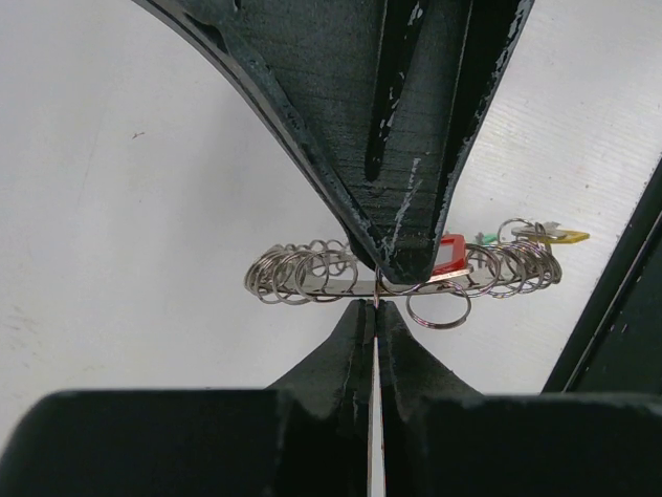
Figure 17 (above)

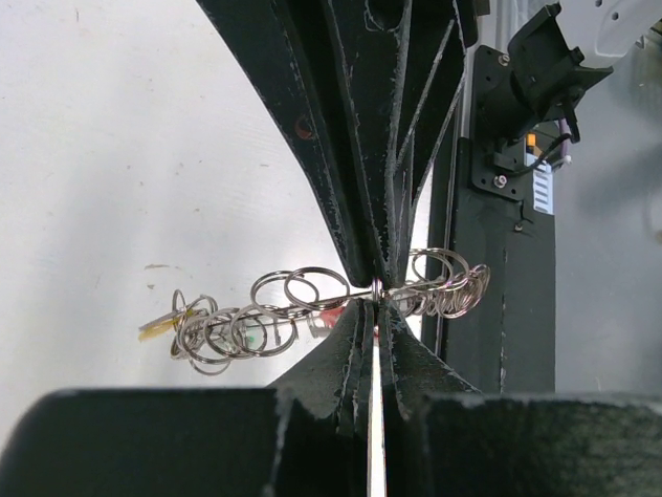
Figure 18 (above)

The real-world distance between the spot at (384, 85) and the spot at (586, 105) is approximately 59 cm.
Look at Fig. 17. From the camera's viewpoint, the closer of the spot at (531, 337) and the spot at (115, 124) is the spot at (531, 337).
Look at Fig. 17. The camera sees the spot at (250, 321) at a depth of 42 cm.
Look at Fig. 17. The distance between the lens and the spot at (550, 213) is 35 cm.
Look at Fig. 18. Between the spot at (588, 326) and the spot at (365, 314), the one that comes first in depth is the spot at (365, 314).
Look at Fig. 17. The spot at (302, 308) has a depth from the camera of 41 cm.
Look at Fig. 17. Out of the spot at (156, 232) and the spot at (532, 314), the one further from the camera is the spot at (156, 232).
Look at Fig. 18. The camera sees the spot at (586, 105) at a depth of 58 cm.
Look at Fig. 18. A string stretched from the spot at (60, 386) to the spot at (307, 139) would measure 31 cm.
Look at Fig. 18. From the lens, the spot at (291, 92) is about 11 cm away.
